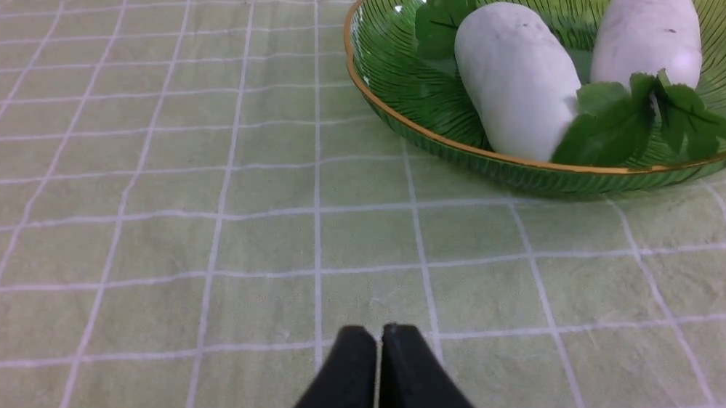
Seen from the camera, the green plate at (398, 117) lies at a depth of 0.315 meters.
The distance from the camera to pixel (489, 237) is 0.306 meters.
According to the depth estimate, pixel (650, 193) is 0.325 meters from the camera.
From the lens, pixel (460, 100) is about 0.391 meters away.
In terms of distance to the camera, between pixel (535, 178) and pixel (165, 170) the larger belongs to pixel (165, 170).
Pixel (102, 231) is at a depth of 0.316 meters.
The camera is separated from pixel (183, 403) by 0.245 meters.
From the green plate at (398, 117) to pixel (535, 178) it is 0.070 meters.
